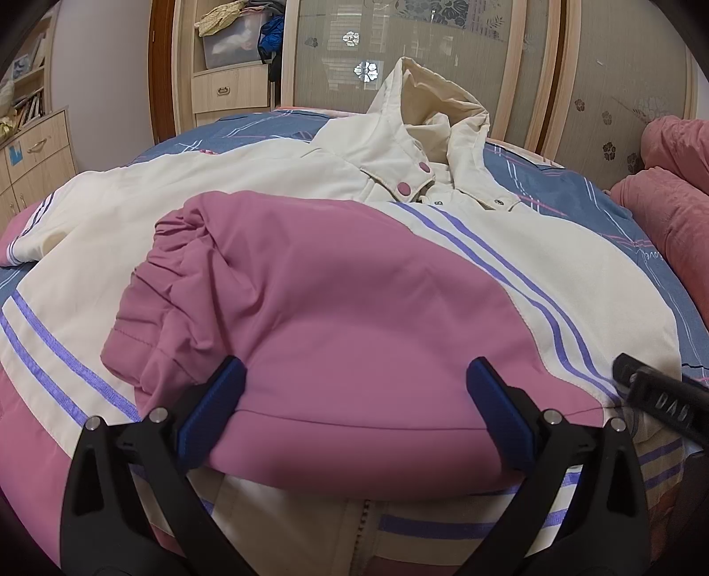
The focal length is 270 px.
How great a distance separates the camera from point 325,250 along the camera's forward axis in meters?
0.127

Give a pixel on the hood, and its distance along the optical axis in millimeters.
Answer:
[425,92], 392 millimeters

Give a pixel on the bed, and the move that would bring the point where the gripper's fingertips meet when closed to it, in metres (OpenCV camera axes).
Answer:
[553,186], offset (0.477, -0.266, 0.370)

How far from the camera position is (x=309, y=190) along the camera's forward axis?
232 mm

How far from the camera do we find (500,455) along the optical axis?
74mm

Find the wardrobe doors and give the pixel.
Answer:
[443,40]

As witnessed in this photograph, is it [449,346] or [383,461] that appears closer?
[383,461]

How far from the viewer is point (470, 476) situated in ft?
0.244

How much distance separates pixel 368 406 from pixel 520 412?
0.183ft

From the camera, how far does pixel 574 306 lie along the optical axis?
0.511 feet

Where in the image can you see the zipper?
(364, 527)

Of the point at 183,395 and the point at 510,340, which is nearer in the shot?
the point at 183,395

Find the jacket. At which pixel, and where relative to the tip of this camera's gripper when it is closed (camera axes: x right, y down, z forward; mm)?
[275,177], offset (-70, -128, 90)

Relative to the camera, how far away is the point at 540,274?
167 millimetres

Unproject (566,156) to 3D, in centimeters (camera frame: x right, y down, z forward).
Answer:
(83.1, -50.0, 75.1)

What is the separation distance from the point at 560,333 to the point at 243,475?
175mm

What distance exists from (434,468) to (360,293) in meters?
0.082

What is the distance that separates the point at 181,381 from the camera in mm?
90

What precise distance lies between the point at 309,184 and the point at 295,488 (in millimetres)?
228

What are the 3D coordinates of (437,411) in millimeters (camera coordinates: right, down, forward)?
(32, 51, 96)

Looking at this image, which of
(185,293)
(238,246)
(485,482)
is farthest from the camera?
(238,246)

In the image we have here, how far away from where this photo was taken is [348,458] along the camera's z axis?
80 mm
